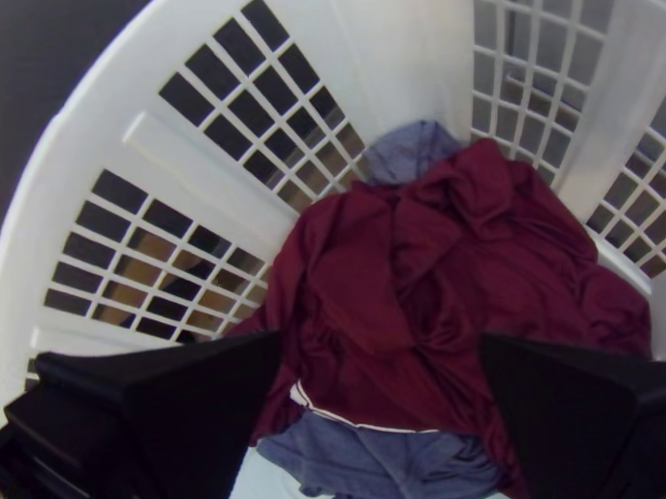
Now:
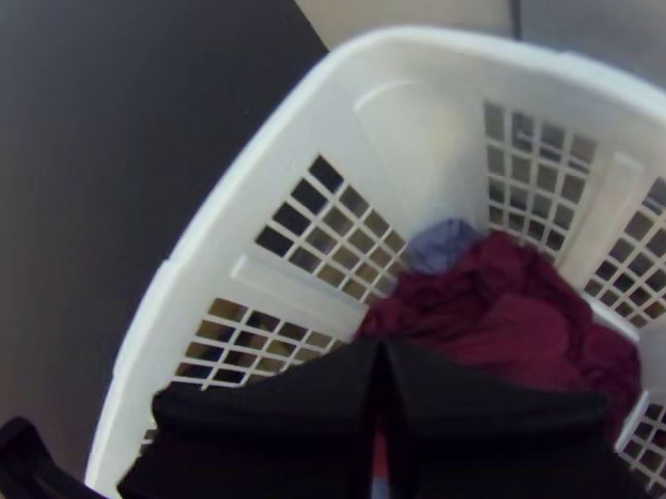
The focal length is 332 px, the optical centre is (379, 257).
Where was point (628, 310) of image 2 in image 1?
[643, 249]
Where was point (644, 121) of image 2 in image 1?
out of view
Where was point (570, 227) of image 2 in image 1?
[577, 126]
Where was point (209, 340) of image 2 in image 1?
[95, 234]
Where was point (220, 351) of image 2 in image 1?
[111, 254]
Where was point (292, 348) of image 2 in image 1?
[209, 267]
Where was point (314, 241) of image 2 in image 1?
[242, 113]
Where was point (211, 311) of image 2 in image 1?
[97, 188]
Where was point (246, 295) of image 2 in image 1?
[145, 174]
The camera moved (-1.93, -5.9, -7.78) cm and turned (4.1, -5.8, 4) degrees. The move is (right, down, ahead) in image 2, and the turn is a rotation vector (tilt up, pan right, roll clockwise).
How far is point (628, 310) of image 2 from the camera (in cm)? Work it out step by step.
Match in image 1: (643, 249)
Lens distortion: too large to triangulate
Estimated depth ≈ 25.9 cm
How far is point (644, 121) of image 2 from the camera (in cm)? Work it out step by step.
Match in image 1: out of view, so can't triangulate
Estimated depth ≈ 12.1 cm
